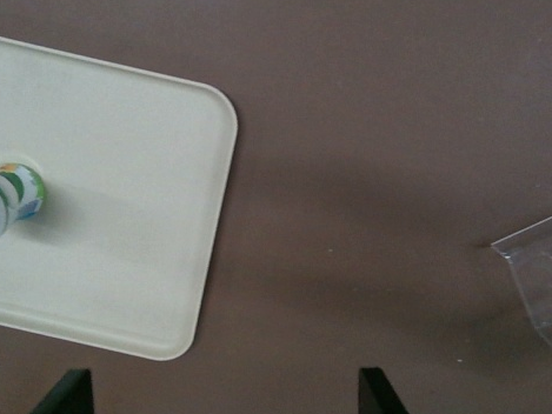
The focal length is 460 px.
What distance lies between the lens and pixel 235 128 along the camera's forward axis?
1.251ft

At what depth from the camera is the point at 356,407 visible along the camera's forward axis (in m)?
0.47

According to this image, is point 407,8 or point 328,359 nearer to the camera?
point 407,8

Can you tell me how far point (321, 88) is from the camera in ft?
1.24

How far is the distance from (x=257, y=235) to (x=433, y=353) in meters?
0.21

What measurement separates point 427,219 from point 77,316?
346 millimetres

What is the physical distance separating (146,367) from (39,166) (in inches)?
8.79

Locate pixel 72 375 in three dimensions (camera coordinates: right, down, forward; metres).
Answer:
(-0.059, 0.049, 0.128)

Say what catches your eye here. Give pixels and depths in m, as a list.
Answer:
- tray (132, 169): 0.395 m

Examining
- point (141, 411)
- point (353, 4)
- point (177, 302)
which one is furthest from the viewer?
point (141, 411)

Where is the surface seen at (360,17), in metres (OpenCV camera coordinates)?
(0.067, -0.151, 0.364)

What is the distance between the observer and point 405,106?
1.258 ft

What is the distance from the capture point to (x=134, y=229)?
411mm

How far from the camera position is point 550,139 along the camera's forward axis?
15.39 inches

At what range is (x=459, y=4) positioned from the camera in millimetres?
362

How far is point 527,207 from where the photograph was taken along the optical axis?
40.7cm

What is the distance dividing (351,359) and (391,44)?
11.59 inches
